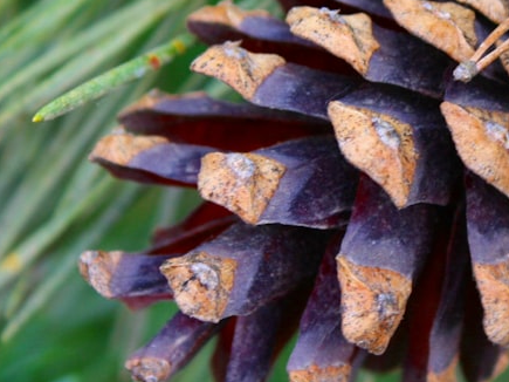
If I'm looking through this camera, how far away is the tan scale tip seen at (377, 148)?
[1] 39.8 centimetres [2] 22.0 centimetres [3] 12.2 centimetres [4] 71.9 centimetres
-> [3]
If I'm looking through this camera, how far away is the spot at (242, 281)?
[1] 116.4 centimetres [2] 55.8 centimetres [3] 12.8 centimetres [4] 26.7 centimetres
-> [3]
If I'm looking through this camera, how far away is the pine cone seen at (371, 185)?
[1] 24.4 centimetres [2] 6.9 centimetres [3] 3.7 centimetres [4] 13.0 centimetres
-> [4]
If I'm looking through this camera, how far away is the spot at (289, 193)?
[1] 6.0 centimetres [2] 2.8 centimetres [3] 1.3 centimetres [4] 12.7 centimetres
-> [4]
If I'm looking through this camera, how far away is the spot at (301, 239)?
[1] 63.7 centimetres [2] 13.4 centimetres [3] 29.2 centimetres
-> [2]
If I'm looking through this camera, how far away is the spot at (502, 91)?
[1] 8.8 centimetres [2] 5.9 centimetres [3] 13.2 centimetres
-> [3]
